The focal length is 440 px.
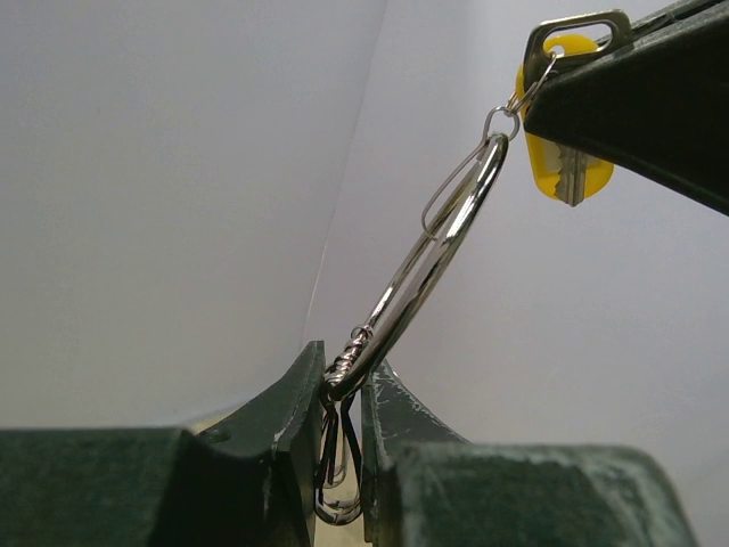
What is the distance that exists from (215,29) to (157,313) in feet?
1.269

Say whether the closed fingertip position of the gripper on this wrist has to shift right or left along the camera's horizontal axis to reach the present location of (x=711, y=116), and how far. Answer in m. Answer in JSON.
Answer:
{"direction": "right", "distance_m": 0.087}

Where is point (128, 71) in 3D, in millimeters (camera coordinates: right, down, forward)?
(-272, -231, 491)

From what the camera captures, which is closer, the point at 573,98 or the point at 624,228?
the point at 573,98

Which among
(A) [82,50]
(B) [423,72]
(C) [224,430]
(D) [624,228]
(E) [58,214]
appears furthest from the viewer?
(B) [423,72]

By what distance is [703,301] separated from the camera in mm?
533

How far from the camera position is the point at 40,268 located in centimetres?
48.7

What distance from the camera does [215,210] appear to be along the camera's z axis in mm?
645

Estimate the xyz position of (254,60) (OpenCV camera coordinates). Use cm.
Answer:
(-16.1, -30.1, 61.3)

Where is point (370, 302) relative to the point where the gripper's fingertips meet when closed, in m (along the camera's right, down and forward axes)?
(0.009, 0.021, 0.671)

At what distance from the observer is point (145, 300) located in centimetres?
60.1

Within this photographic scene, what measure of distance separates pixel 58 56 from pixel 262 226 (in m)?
0.347

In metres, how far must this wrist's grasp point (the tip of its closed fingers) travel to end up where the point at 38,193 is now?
0.478

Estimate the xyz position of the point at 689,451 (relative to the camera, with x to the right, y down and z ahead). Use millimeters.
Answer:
(399, 217, 546)

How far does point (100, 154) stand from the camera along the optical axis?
49.8 cm

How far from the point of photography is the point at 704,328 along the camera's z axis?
0.533 meters

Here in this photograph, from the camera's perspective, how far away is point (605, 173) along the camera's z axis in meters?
0.125

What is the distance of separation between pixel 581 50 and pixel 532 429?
643 millimetres

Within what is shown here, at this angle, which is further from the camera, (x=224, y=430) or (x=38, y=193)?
(x=38, y=193)

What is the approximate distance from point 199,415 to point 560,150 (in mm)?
760

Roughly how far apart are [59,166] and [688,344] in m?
0.758

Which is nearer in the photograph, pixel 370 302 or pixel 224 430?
pixel 224 430

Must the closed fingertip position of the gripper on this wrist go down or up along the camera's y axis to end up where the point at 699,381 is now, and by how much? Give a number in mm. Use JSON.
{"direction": "down", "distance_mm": 102}

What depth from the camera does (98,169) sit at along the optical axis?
1.642 ft

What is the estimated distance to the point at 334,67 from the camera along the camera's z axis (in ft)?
2.415

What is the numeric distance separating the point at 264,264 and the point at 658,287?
586mm

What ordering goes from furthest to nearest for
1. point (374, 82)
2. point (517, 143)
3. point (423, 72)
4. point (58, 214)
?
point (374, 82) → point (423, 72) → point (517, 143) → point (58, 214)
